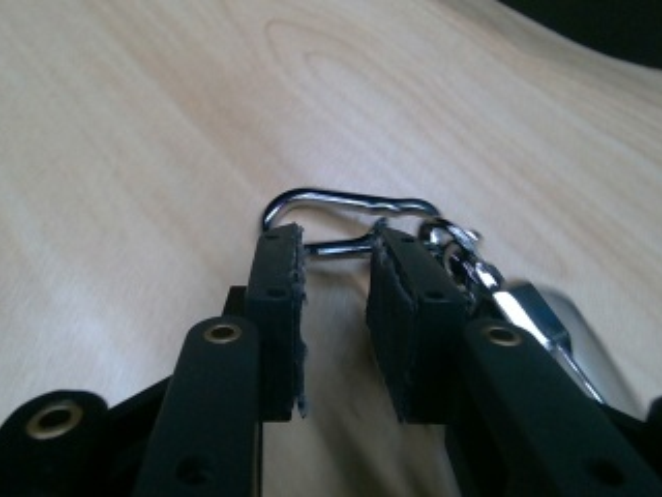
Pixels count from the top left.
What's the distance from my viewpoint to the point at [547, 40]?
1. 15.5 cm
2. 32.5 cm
1.

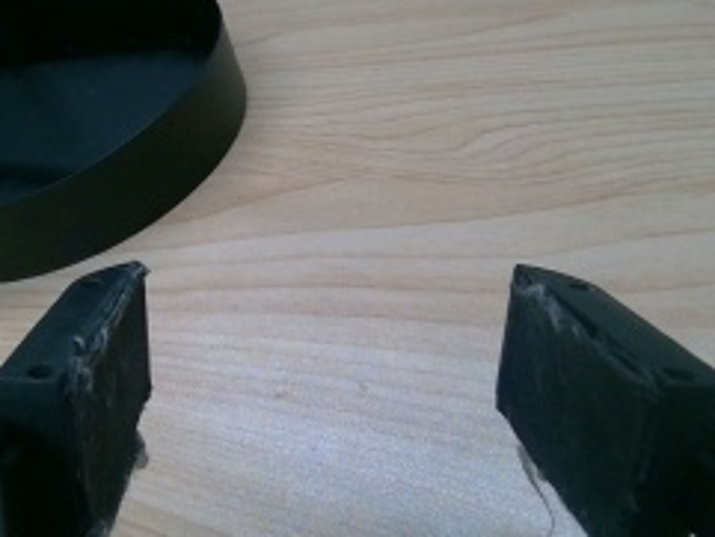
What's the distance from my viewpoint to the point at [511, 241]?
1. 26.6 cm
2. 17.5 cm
2.

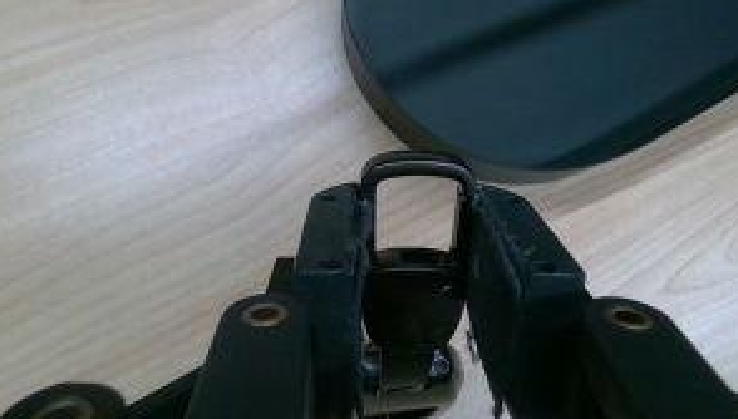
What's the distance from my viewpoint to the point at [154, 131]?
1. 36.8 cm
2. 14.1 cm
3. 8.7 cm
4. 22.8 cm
4.

